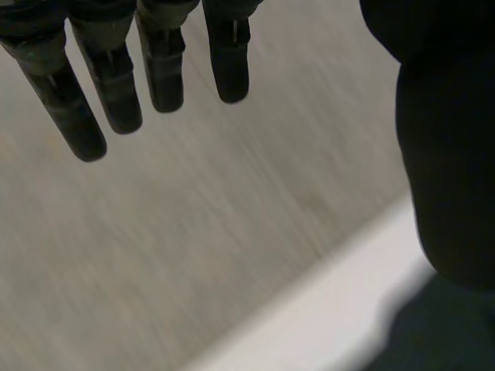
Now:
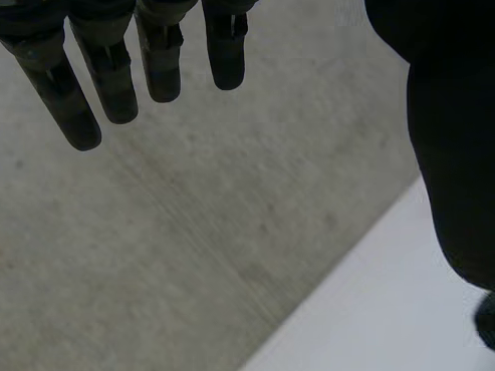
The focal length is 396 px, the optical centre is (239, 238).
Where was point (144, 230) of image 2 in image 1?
[205, 141]
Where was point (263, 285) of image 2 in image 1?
[320, 216]
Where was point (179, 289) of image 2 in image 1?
[234, 208]
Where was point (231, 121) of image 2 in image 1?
[311, 32]
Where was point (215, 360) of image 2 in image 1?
[261, 285]
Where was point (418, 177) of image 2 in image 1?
out of view
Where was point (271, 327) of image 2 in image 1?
[321, 260]
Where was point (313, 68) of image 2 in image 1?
out of view
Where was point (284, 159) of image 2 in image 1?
[362, 84]
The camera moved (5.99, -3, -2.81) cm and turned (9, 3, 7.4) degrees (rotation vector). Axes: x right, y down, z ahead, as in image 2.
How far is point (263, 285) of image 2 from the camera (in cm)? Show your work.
Match in image 1: (320, 216)
Lens distortion: small
Corrected for the turn = (320, 216) rotated by (-9, -3, -7.4) degrees = (299, 269)
Parallax in x = 299 − 263 = 36 px
Pixels from centre = 299 − 239 = 60 px
Depth = (focal length × move right − pixels from centre × move ahead) ÷ parallax = (396 × 5.99 − 60 × (-2.81)) ÷ 36 = (2372.04 − (-168.6)) ÷ 36 = 2540.64 ÷ 36 = 70.6 cm
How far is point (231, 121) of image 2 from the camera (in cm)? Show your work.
Match in image 1: (311, 32)
Lens distortion: small
Corrected for the turn = (311, 32) rotated by (-9, -3, -7.4) degrees = (265, 101)
Parallax in x = 265 − 231 = 34 px
Pixels from centre = 265 − 239 = 26 px
Depth = (focal length × move right − pixels from centre × move ahead) ÷ parallax = (396 × 5.99 − 26 × (-2.81)) ÷ 34 = (2372.04 − (-73.06)) ÷ 34 = 2445.1 ÷ 34 = 71.9 cm
